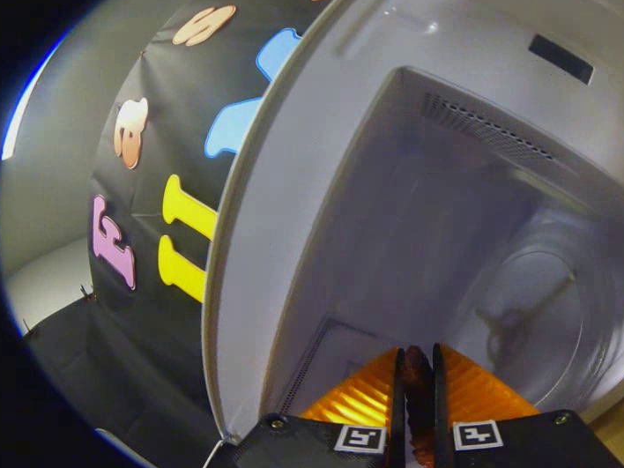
From where the camera stands, is pixel (239, 359) or pixel (189, 204) closer? Return JSON.
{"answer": "pixel (239, 359)"}

What's the z-distance of pixel (182, 265) from the camera (millimeters)? Return JSON.
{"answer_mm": 687}

Pixel (500, 394) and pixel (242, 103): how much farther off is the second one (millimeters)? Return JSON.
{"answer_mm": 476}

Pixel (621, 372) is how far from the camera (millimeters)? Return JSON.
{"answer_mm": 67}

At what distance from the camera does pixel (312, 431) appear (millimeters)? Return JSON.
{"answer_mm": 69}

How long would a straight line from pixel (182, 265) to pixel (189, 204) be (millimeters)? Return JSON.
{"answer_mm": 172}

